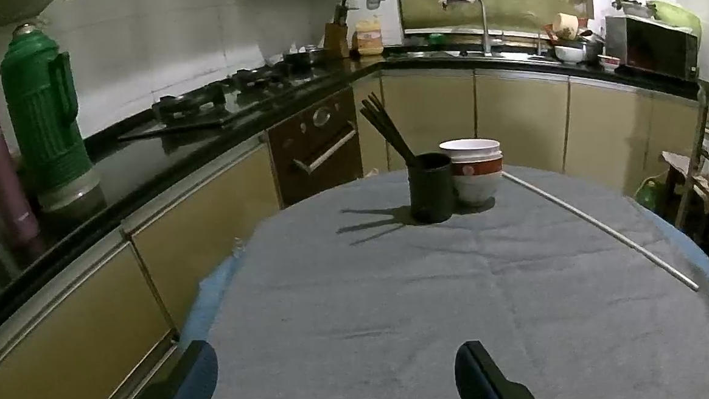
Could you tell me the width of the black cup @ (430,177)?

7.6 cm

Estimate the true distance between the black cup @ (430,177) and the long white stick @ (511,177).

27.3 cm

